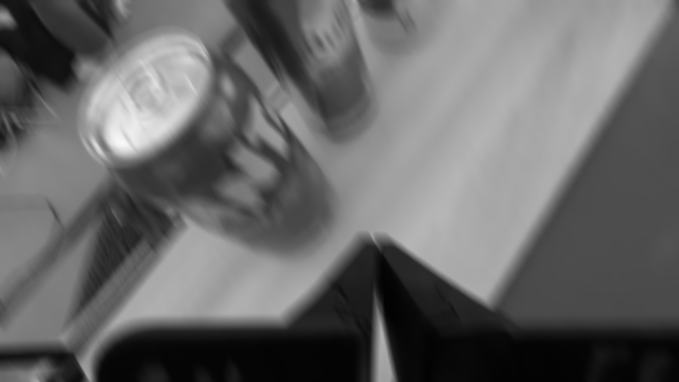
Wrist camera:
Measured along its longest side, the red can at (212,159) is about 12.8 centimetres.
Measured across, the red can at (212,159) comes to 5.9 centimetres.
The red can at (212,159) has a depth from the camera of 12.6 centimetres.
